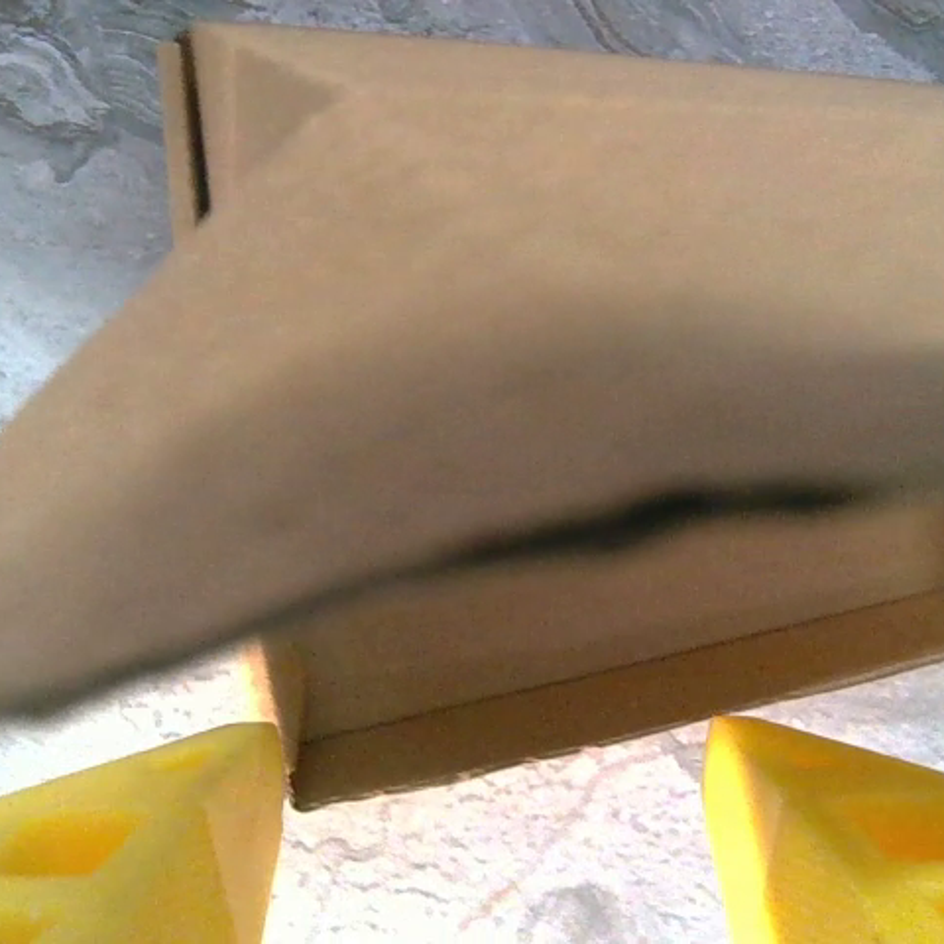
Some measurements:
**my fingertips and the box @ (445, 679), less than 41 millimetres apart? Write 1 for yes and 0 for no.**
0

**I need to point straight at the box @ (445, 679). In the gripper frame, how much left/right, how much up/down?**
10 millimetres left; 44 millimetres down

